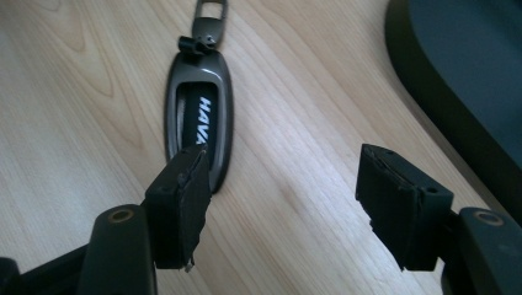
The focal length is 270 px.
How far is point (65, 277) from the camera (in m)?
0.06
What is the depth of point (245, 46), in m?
0.18
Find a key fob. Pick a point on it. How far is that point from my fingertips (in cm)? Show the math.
Where the fingertips would meet: at (281, 162), depth ≈ 11.2 cm
Key fob: at (198, 105), depth ≈ 15.8 cm
Ahead = object depth − fingertip depth = 15.8 − 11.2 = 4.6 cm
Right of the fingertips ≈ -4.5 cm
Down from the fingertips ≈ -3.1 cm
Distance = √(ahead² + right² + down²) = √(4.6² + (-4.5)² + (-3.1)²) = 7.1 cm
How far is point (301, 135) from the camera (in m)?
0.17
